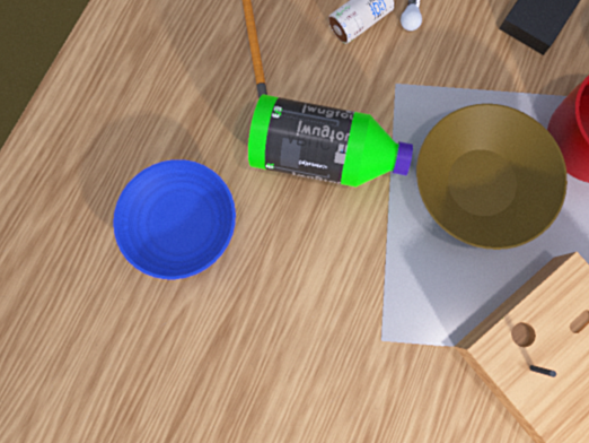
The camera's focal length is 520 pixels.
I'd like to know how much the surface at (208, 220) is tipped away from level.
Approximately 4 degrees

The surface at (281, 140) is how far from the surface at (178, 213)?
Approximately 5 inches

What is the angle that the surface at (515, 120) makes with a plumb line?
Approximately 46 degrees

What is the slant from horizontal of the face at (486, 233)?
Approximately 40 degrees

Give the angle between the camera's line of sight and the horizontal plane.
Approximately 79 degrees

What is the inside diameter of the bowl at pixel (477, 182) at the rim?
Approximately 5 inches

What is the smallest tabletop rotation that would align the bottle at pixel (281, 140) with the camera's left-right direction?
Approximately 12 degrees

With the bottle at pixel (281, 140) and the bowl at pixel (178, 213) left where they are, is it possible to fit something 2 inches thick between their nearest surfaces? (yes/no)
No

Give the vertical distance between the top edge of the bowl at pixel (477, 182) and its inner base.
Approximately 1 inch

